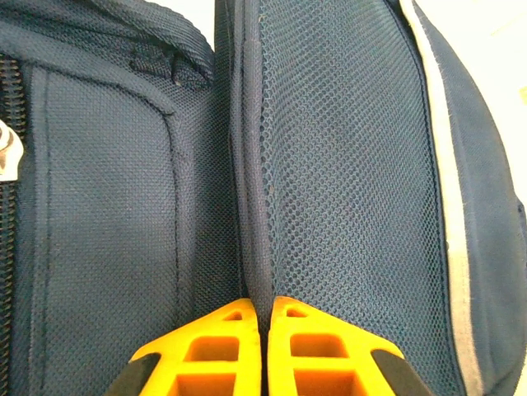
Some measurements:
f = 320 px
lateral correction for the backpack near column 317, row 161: right
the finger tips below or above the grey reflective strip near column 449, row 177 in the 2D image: below
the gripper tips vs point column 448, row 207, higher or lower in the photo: lower
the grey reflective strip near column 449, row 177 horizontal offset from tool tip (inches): right: 3
